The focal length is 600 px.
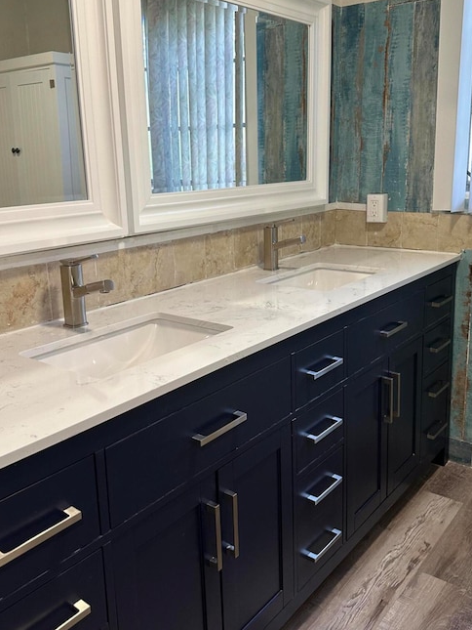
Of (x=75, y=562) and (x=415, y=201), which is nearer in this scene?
(x=75, y=562)

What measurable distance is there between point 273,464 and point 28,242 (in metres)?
0.81

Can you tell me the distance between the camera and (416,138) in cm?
240

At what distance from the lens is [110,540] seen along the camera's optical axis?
1094 mm

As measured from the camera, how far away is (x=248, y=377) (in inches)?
54.1

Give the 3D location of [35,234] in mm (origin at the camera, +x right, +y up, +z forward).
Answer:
(-493, 197, 1456)

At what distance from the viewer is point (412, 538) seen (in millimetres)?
2140

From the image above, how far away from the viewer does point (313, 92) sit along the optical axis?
2.37m

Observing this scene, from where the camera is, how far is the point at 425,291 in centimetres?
221

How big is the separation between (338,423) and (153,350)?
59cm

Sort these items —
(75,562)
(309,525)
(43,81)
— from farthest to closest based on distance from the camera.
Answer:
(309,525) → (43,81) → (75,562)

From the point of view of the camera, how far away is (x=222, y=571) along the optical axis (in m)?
1.39

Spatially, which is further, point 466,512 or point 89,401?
point 466,512

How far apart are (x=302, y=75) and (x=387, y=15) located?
1.49ft

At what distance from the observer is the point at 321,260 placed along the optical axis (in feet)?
7.92

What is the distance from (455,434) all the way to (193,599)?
65.0 inches

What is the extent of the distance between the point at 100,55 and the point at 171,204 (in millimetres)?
468

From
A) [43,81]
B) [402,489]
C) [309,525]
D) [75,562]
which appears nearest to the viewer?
[75,562]

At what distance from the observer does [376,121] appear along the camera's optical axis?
2.49 meters

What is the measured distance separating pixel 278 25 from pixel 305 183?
61 centimetres

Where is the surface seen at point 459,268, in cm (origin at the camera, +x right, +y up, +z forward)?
(91, 19, 242)

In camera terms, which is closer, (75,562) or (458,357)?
(75,562)

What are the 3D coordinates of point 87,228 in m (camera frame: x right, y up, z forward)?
(-0.40, 0.23, 1.58)
